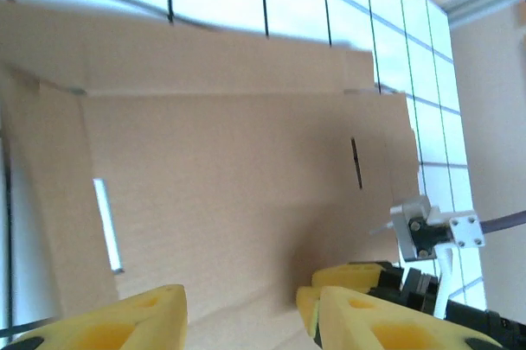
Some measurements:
1. From the camera's view, which way should the gripper move to get away from the dark slit at (x=356, y=162): right or left?
left
2. A gripper starting at the camera moves straight at a fixed speed. Which of the white bracket at (x=465, y=231) or the dark slit at (x=356, y=162) takes more time to reach?
the dark slit
3. For the white bracket at (x=465, y=231) to switch to the other side of the gripper, must it move right or left in the camera's view?
left
